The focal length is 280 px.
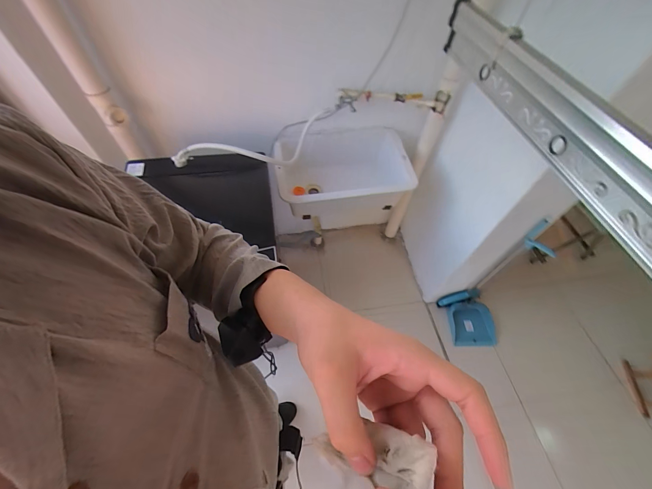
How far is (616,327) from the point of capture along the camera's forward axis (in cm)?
165.5

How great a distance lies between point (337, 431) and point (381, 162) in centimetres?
134.0

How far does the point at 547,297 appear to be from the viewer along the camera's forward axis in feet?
5.939

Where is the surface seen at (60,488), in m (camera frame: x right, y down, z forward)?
(-0.127, 0.117, 0.133)

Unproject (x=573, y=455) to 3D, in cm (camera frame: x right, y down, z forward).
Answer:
(123.2, 104.9, 137.5)

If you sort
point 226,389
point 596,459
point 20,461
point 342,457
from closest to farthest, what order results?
point 20,461, point 342,457, point 226,389, point 596,459

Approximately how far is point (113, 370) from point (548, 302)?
226.5cm

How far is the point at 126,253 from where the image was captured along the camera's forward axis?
0.222 metres

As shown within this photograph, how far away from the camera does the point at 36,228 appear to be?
0.550 feet

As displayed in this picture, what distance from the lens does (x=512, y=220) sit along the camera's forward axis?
1.142 m

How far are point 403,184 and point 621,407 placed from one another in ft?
5.171

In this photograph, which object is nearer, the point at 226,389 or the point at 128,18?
the point at 226,389

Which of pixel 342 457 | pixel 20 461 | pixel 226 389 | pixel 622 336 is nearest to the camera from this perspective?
pixel 20 461

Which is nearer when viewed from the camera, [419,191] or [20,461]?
[20,461]

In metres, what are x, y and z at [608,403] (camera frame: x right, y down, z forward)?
(1.448, 0.813, 1.414)

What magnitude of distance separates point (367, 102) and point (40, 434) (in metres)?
1.381

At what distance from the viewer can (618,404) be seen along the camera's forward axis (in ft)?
4.620

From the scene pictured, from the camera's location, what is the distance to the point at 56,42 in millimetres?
786

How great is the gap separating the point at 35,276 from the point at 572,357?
219.0cm

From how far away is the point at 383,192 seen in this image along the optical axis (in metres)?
1.202

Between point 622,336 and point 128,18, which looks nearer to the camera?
point 128,18

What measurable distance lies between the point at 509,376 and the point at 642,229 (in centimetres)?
172.9

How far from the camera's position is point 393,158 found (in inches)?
52.41
